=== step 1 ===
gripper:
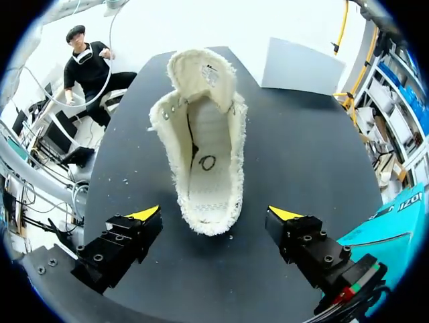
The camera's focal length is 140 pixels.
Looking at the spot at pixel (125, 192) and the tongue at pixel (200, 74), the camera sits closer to the tongue at pixel (200, 74).
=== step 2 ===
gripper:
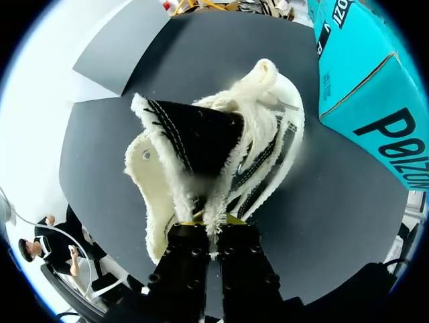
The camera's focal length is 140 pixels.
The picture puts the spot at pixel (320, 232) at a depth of 138mm.
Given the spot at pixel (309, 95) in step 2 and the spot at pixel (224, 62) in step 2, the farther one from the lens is the spot at pixel (224, 62) in step 2.
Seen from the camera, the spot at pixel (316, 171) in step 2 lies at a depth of 150mm.
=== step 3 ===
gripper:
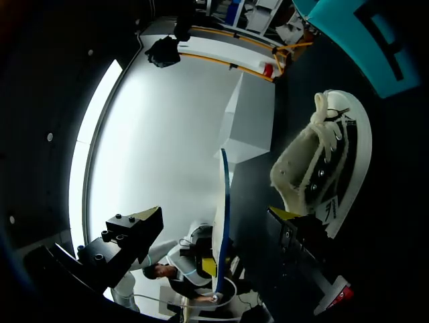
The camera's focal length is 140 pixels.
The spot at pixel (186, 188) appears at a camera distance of 1626mm.
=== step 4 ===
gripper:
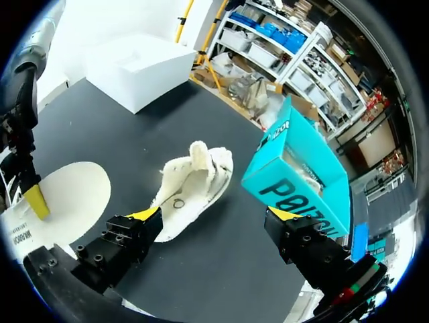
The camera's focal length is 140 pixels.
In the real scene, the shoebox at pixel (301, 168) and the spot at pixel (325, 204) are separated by 286mm, point to point.
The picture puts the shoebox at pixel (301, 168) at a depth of 510mm.
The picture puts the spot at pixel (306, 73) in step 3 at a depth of 270mm.
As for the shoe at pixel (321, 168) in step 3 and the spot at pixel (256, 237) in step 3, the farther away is the spot at pixel (256, 237) in step 3.
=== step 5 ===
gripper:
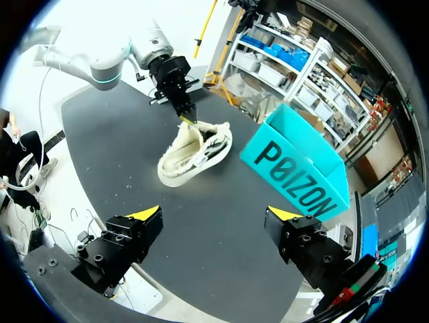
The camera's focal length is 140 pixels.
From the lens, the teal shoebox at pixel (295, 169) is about 348mm away.
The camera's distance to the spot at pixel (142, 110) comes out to 454mm.
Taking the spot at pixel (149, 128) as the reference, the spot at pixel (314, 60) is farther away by 818mm.
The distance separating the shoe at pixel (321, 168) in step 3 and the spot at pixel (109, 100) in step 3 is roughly 2394mm.
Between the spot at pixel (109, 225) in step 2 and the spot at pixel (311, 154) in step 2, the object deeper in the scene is the spot at pixel (109, 225) in step 2.
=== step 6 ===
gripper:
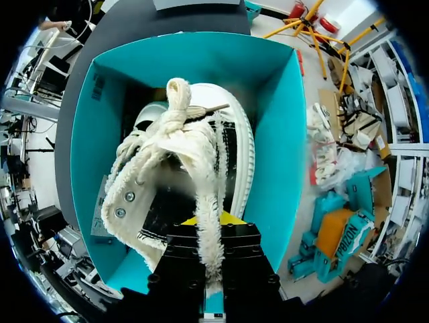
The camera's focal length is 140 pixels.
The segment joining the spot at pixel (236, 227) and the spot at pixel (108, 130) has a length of 255mm.
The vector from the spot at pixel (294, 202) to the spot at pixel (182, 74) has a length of 246mm.
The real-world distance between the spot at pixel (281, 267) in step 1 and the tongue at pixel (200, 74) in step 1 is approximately 274mm.
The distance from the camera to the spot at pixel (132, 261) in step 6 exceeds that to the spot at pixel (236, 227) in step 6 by 135mm.
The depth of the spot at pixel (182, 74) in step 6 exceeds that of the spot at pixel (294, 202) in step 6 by 78mm.
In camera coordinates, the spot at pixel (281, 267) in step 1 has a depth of 134mm.
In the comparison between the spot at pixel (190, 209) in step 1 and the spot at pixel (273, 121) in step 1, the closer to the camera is the spot at pixel (190, 209) in step 1.
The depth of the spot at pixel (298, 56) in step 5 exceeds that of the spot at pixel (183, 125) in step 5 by 993mm.
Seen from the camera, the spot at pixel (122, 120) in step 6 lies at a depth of 237mm.
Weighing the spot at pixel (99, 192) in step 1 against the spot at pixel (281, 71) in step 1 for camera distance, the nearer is the spot at pixel (99, 192) in step 1.
